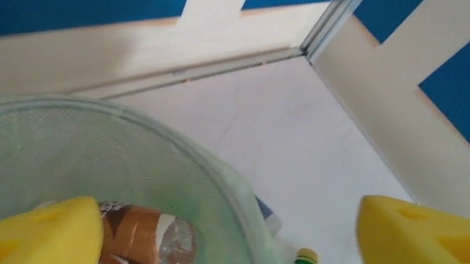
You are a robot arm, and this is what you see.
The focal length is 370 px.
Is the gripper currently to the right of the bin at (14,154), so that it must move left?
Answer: yes
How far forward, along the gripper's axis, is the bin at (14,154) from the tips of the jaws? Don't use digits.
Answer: sixteen centimetres
